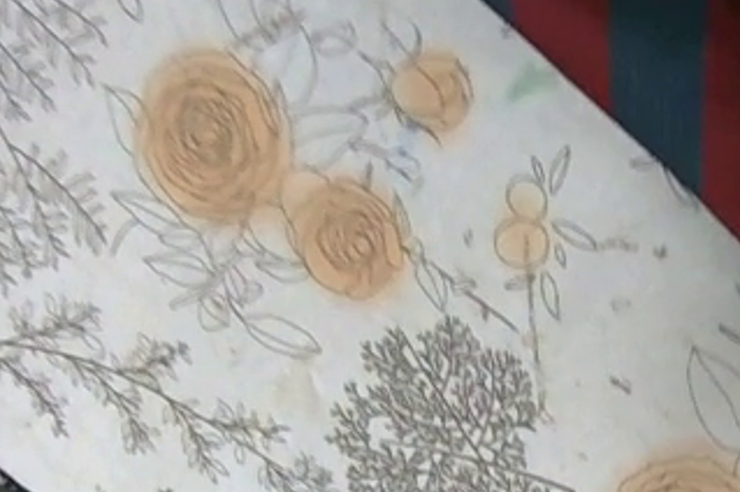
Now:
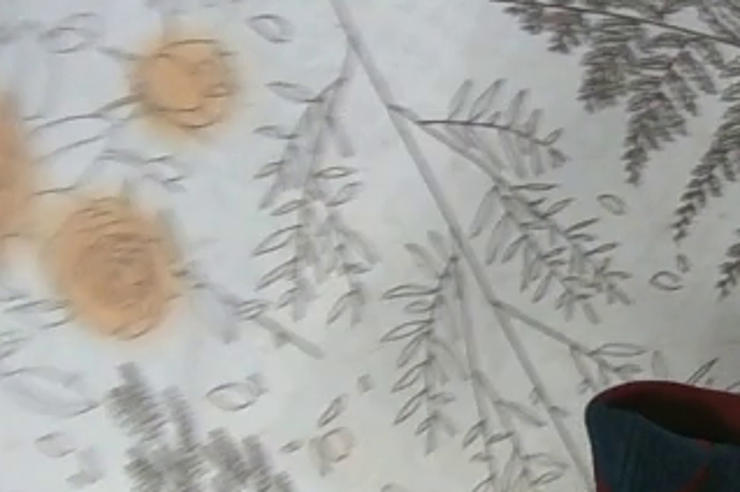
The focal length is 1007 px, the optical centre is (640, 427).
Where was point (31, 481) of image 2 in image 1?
out of view
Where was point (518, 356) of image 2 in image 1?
out of view
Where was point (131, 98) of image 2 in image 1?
out of view
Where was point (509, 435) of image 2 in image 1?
out of view
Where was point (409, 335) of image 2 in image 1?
out of view
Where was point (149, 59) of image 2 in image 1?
out of view
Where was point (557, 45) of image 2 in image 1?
out of view
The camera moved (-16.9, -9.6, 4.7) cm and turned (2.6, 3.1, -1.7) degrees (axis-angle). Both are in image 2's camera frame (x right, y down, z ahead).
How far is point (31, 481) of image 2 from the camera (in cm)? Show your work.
Same point in image 1: out of view, so can't triangulate
Estimated depth ≈ 20.9 cm
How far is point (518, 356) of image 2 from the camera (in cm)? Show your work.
Same point in image 1: out of view, so can't triangulate
Estimated depth ≈ 18.8 cm
